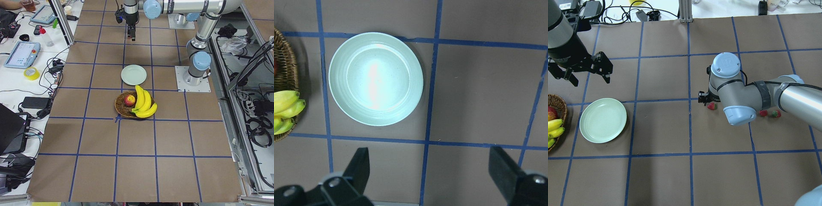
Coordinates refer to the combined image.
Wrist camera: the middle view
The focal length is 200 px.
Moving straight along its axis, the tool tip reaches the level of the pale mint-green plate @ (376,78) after 11.0 inches.
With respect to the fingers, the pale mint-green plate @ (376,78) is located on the left.
